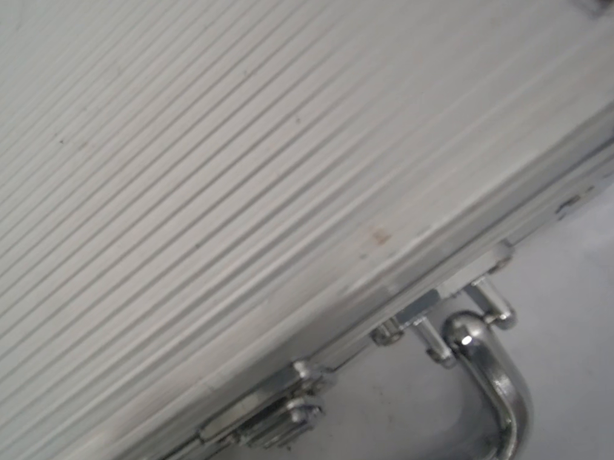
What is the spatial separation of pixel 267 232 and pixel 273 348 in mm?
21

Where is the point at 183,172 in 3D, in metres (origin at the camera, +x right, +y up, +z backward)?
(-0.027, 0.012, -0.088)

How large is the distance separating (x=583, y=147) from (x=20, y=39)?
0.148 meters

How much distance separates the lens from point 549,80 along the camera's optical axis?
0.075m

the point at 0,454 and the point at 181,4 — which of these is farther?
the point at 181,4

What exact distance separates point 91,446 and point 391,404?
0.270 feet

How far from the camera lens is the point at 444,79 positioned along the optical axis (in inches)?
3.14

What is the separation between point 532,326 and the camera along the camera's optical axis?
0.118 metres

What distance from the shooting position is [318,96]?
8.5 cm

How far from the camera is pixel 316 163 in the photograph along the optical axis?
0.080 m

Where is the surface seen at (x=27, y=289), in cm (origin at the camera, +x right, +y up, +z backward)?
(-6.8, -1.3, -8.8)

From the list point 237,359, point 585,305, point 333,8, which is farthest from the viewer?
point 585,305

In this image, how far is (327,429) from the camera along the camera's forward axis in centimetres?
12.0

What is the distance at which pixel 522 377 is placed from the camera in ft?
0.373

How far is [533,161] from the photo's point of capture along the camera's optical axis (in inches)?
2.83

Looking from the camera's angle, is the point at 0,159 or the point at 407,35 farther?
the point at 0,159

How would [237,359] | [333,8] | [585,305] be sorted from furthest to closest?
[585,305] > [333,8] > [237,359]

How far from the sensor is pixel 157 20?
106mm

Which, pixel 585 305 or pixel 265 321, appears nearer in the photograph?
pixel 265 321

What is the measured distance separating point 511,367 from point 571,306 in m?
0.022

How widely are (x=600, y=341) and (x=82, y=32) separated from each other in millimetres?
158

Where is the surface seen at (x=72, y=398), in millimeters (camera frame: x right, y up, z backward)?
(-49, -33, -76)
